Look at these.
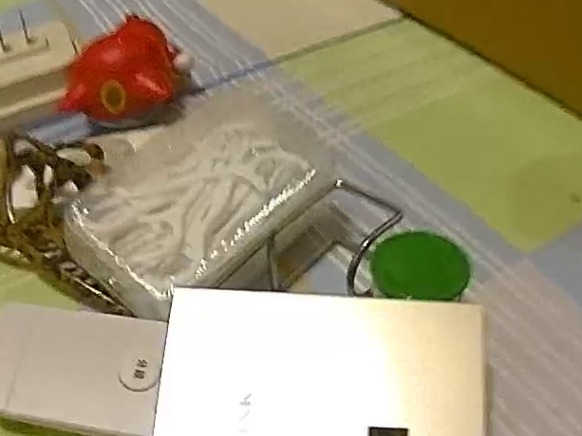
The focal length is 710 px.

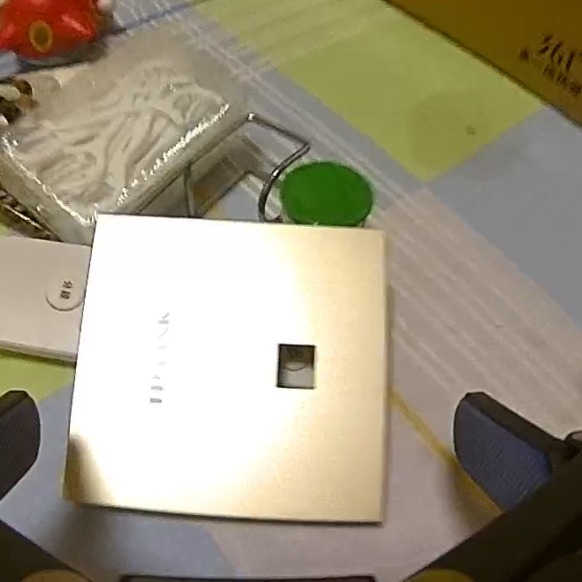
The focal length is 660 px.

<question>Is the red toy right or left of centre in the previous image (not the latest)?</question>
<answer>left</answer>
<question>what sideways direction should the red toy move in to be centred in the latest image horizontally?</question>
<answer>right</answer>
